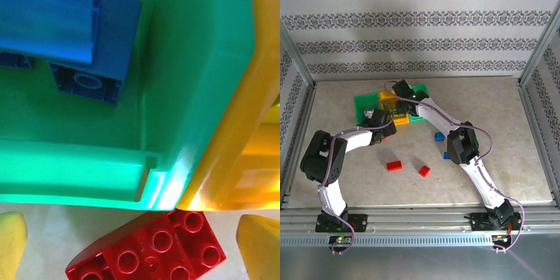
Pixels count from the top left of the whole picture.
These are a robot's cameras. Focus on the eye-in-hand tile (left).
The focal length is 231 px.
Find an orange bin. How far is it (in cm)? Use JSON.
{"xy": [251, 90], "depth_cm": 5.5}
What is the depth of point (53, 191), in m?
0.081
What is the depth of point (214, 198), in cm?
8.4
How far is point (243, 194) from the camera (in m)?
0.088
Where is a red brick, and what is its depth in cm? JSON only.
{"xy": [151, 253], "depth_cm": 9.6}
